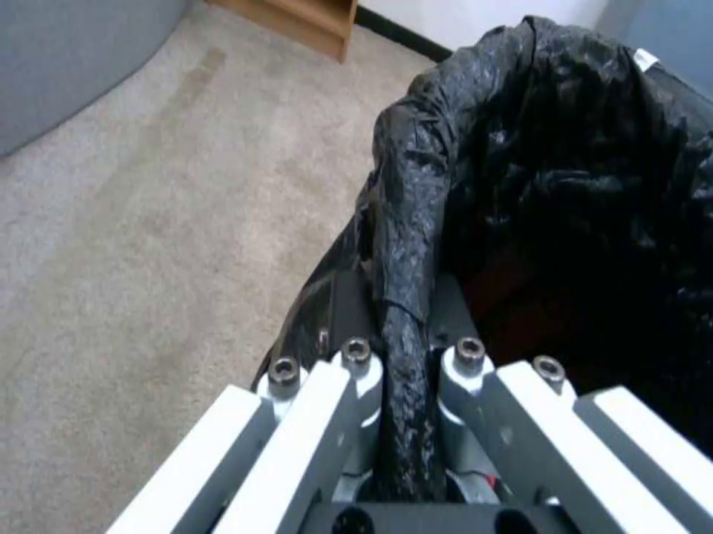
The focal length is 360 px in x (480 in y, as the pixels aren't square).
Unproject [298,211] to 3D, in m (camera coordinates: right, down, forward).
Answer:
(-0.103, -0.070, 0.630)

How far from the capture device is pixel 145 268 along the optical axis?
0.469 metres

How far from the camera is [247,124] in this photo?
0.724m

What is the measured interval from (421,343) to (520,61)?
101 millimetres

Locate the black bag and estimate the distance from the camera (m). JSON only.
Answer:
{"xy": [408, 222], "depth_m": 0.106}

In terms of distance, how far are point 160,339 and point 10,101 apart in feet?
1.057

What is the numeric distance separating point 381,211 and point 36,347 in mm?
439

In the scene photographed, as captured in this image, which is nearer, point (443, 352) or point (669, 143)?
point (443, 352)

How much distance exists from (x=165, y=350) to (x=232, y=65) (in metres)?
0.594

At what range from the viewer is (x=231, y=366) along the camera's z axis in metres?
0.435

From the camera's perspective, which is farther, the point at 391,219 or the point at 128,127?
the point at 128,127

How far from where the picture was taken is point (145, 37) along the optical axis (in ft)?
2.289

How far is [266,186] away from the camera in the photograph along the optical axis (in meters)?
0.639

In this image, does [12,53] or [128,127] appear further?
[128,127]

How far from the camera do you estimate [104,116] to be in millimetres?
599

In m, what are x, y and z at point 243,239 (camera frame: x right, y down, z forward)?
(-0.174, -0.029, 0.550)

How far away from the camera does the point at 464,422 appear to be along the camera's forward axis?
0.295 ft

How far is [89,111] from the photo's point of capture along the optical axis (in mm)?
591
